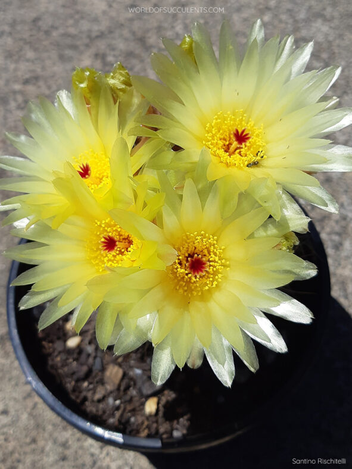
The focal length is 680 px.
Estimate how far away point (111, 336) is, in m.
0.240
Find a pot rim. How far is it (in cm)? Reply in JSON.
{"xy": [118, 435], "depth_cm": 30.0}
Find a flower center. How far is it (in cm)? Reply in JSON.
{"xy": [235, 140], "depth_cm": 26.0}
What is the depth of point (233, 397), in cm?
32.3
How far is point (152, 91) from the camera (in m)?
0.239
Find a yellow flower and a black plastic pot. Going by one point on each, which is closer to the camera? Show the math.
Yellow flower: at (209, 283), depth ≈ 25.1 cm
Black plastic pot: at (243, 389), depth ≈ 32.2 cm
Compare the depths: 25.1 < 32.2
Answer: yellow flower
